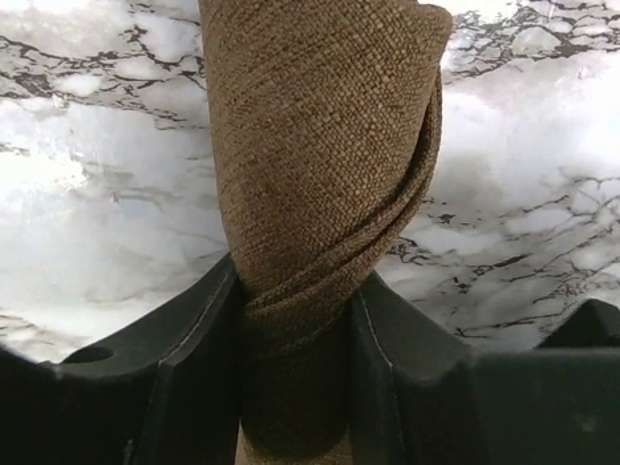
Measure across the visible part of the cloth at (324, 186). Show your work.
Actual size ≈ 4.8 cm
Opposite edges: (218, 197), (432, 176)
Size in the image = √((432 − 218)² + (197 − 176)²) = 215 px
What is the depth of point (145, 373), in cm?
5.9
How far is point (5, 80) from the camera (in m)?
0.120
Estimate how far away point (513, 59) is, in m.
0.149
